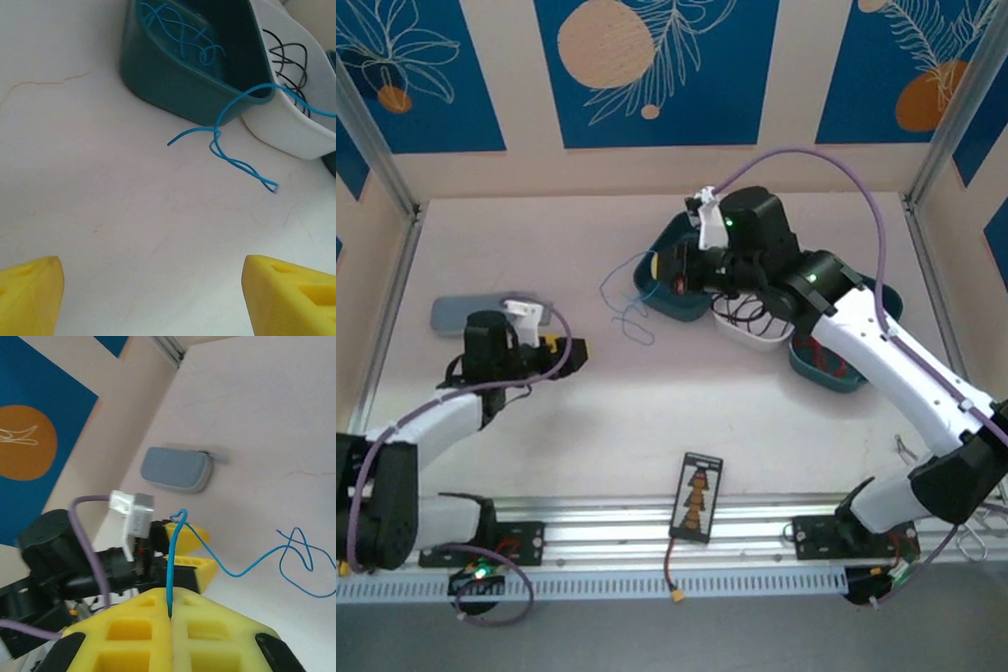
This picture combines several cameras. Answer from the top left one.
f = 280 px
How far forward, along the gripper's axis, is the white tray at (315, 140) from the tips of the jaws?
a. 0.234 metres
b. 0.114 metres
a
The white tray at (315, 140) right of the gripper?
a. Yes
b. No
a
